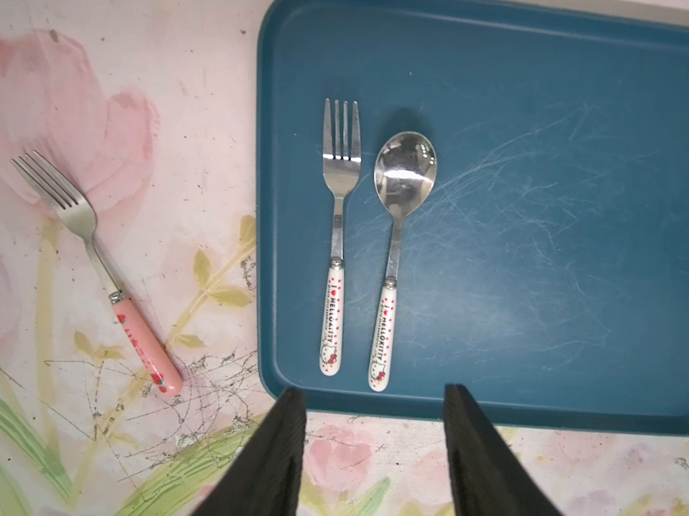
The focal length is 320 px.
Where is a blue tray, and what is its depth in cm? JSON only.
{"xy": [616, 237], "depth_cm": 21.6}
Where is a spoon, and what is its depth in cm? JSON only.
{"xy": [407, 160], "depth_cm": 18.5}
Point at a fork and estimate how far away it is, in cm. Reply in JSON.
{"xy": [64, 197], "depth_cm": 20.8}
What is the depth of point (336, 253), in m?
0.211
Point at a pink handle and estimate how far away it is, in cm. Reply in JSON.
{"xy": [146, 344], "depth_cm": 23.2}
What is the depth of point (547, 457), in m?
0.284
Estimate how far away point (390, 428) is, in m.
0.271
